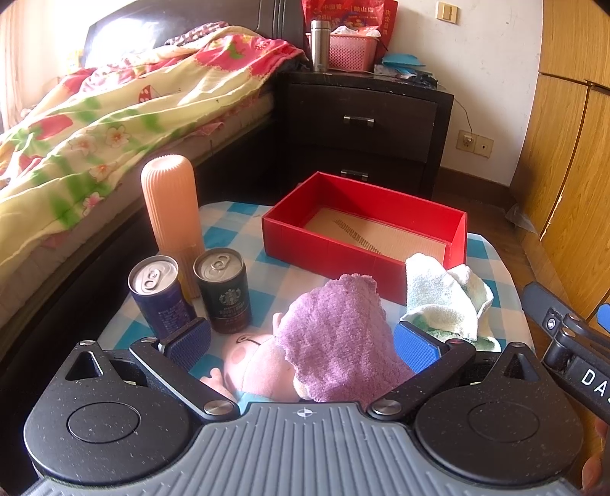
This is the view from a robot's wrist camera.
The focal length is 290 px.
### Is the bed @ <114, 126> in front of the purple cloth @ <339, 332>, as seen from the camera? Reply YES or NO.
NO

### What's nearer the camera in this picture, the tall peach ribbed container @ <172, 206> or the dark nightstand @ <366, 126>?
the tall peach ribbed container

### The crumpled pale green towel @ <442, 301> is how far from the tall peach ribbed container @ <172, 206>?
about 31.1cm

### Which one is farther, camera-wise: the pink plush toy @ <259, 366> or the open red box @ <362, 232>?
the open red box

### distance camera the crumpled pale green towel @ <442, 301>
about 29.9cm

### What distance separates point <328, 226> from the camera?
about 48.8cm

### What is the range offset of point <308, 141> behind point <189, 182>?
about 58.6cm

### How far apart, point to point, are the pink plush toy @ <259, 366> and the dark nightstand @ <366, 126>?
about 75.3cm

